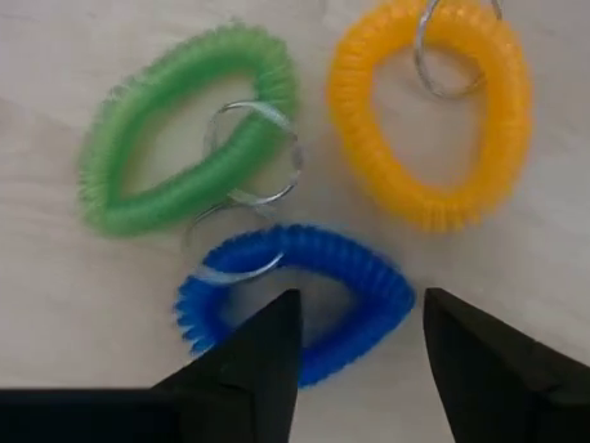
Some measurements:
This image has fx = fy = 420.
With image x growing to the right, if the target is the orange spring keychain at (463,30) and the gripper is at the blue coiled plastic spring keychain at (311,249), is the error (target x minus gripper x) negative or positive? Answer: positive
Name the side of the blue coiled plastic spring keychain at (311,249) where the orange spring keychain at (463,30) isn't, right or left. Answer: left
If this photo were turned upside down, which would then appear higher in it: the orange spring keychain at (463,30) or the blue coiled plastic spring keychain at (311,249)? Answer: the blue coiled plastic spring keychain
